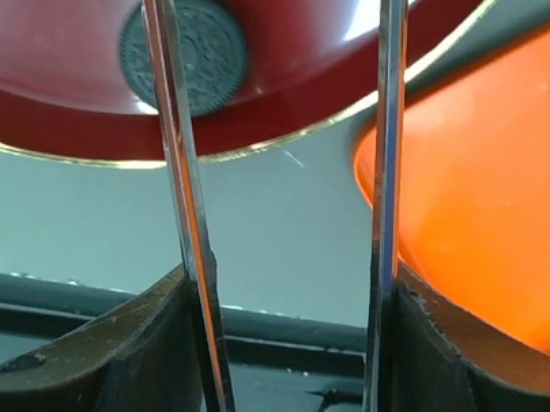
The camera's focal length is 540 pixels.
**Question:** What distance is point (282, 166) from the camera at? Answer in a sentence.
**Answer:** That's 9.1 inches.

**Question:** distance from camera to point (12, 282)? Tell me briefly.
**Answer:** 11.0 inches, roughly.

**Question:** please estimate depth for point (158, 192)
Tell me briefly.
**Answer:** Somewhere near 9.4 inches.

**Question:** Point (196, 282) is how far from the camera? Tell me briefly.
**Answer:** 4.6 inches from the camera.

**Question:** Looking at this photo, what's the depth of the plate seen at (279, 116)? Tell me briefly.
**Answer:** Roughly 7.8 inches.

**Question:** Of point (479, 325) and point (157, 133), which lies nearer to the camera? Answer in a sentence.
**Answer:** Point (479, 325) is in front.

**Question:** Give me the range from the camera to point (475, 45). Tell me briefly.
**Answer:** Close to 8.0 inches.

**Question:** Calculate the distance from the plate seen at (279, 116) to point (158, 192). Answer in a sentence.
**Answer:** I'd say 2.8 inches.

